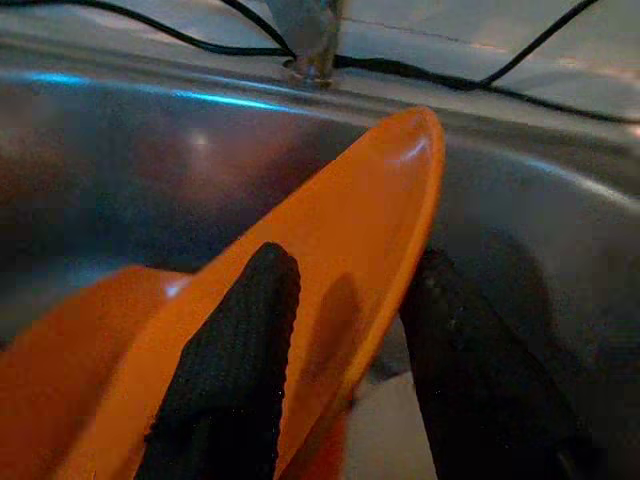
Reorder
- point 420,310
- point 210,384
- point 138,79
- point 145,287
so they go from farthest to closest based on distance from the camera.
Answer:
point 145,287
point 138,79
point 420,310
point 210,384

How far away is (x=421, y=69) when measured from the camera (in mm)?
332

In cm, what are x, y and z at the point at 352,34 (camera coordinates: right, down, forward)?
(2.6, -16.4, 32.3)

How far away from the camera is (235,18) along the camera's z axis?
0.30 metres

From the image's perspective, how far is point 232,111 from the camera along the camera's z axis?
26.9 centimetres

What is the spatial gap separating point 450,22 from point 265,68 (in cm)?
15.5

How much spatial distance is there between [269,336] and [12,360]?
0.25 m

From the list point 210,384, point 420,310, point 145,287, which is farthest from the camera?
point 145,287

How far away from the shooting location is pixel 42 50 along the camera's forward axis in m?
0.26

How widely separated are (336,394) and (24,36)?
32.3 centimetres

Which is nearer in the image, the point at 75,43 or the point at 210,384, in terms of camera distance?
the point at 210,384

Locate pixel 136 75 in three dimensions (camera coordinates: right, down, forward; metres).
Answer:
(-0.122, -0.106, 0.261)

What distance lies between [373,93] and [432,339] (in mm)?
269

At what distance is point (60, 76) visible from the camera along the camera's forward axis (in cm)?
24.8

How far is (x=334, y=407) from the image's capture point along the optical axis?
2.96 inches

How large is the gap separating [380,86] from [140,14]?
0.19 meters

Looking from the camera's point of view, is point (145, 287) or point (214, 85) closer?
point (214, 85)

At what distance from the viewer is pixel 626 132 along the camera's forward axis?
345 millimetres

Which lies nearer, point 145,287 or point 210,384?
point 210,384

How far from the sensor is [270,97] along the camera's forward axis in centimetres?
27.3

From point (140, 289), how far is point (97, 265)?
0.132 feet

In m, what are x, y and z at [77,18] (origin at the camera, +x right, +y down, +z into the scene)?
(-0.186, -0.167, 0.302)

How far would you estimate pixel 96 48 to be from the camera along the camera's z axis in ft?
0.90
